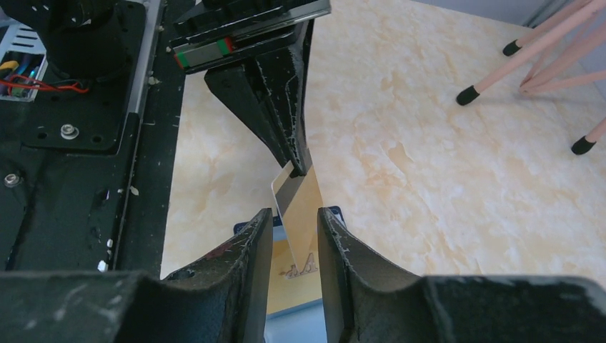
What's the camera's distance to the surface at (x=461, y=119) (mm)?

420 millimeters

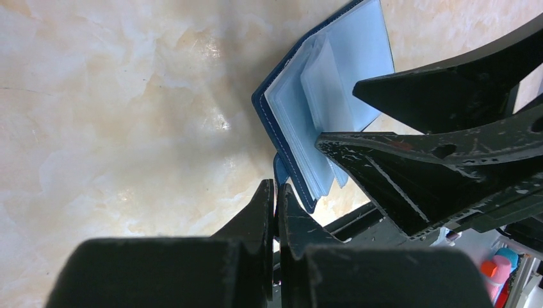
What's the camera's distance to the surface at (x=478, y=23) (mm)?

328 millimeters

